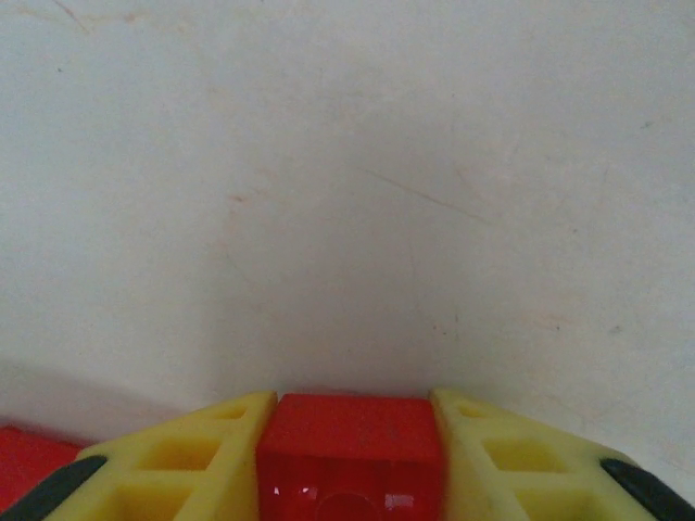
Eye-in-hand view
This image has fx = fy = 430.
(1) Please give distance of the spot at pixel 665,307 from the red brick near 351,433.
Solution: 66 mm
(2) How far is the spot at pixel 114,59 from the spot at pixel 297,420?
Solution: 83 mm
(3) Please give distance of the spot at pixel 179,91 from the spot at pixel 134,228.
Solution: 31 mm
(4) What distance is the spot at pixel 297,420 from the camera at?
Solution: 84 mm
